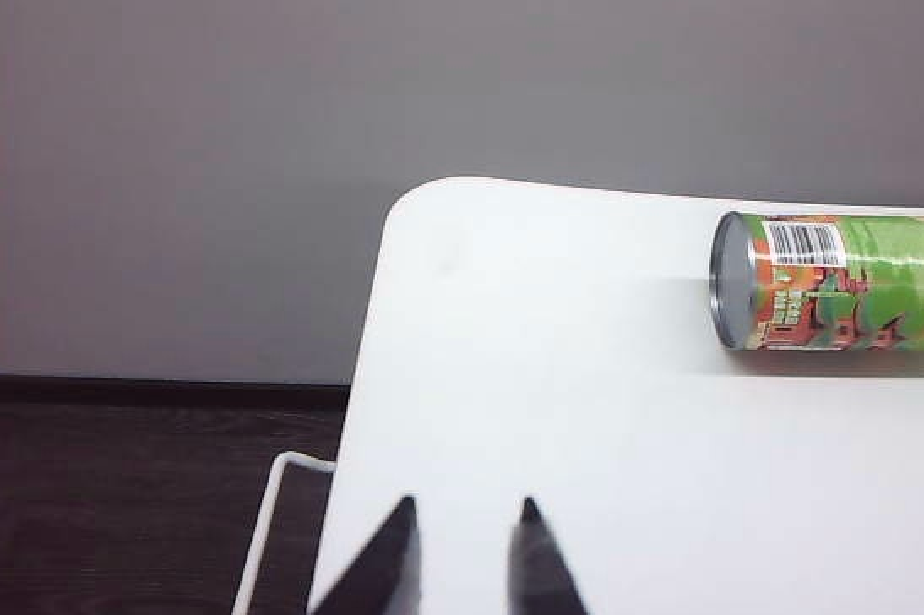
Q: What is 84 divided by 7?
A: 12
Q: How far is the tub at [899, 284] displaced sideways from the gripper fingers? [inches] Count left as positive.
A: -6.4
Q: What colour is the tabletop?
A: White
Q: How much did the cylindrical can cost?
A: Can't tell from the photo
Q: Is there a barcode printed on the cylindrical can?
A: Yes, there is
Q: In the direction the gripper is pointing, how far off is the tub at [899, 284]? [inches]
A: 8.6
